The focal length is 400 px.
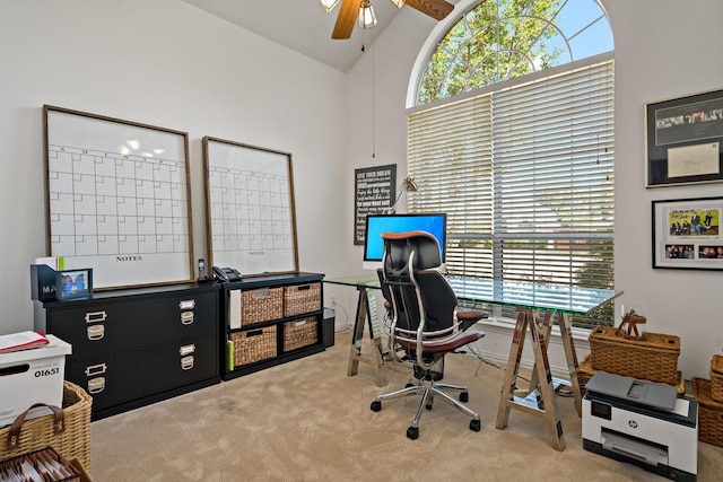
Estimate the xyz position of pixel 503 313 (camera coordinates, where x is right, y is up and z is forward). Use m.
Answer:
(1.24, -0.63, 3.46)

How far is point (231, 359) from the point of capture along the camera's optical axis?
9.73 ft

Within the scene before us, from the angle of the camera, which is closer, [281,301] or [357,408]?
[357,408]

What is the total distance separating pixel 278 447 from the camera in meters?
2.05

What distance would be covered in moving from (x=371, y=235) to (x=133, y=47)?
2.30 m

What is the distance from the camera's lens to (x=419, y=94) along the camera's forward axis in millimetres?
4086

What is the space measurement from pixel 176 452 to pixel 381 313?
8.18 ft

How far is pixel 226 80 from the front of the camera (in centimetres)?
352

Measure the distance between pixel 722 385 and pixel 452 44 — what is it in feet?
11.0

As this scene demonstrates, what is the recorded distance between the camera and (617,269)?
2.79 metres

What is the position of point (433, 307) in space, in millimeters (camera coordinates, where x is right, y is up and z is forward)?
(398, -370, 2199)

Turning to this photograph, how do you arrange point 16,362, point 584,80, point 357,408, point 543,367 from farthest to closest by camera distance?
point 584,80 → point 357,408 → point 543,367 → point 16,362

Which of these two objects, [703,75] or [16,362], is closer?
[16,362]

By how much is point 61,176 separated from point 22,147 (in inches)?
10.4

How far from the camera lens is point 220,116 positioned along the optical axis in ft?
11.4

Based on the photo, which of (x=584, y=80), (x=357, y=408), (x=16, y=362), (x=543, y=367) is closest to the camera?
(x=16, y=362)

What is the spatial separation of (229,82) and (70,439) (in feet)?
9.66

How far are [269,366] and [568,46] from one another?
3489mm

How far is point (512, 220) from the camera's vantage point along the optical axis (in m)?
3.37

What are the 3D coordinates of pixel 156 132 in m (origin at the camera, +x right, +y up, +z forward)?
(-1.57, 0.83, 3.04)

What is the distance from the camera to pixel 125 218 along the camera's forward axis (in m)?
2.84

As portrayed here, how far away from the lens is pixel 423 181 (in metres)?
3.98

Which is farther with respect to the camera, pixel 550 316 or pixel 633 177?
pixel 633 177
